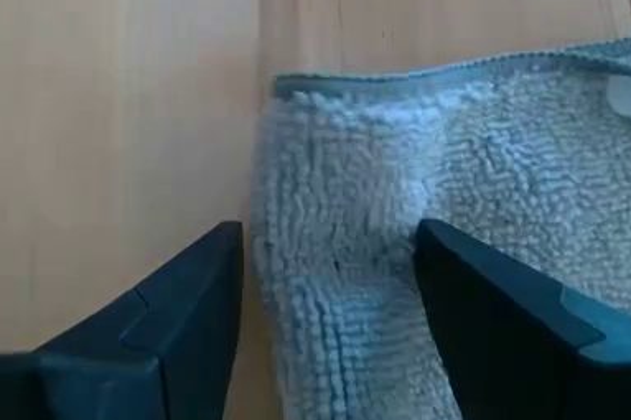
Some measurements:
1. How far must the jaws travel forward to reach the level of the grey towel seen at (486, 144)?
Along the gripper's pointing direction, the grey towel seen at (486, 144) lies ahead of the fingertips by 22 mm.
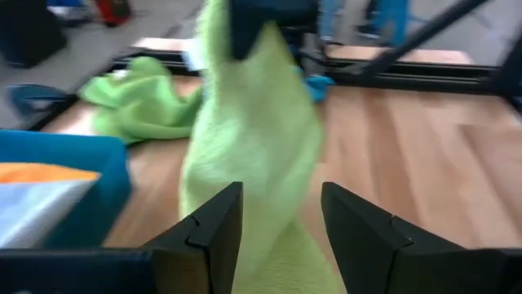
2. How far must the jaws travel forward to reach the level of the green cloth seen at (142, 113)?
Along the gripper's pointing direction, the green cloth seen at (142, 113) lies ahead of the fingertips by 280 mm.
